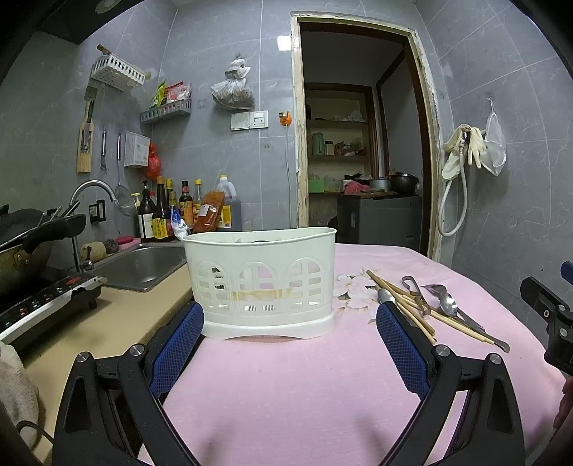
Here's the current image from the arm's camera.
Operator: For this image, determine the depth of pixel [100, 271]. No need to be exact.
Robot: That's 49 centimetres.
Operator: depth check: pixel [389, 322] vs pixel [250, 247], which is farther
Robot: Pixel [250, 247] is the farther one.
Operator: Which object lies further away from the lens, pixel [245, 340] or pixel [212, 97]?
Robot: I'd go with pixel [212, 97].
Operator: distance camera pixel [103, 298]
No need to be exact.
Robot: 31 centimetres.
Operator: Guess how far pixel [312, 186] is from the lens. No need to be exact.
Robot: It's about 205 centimetres away.
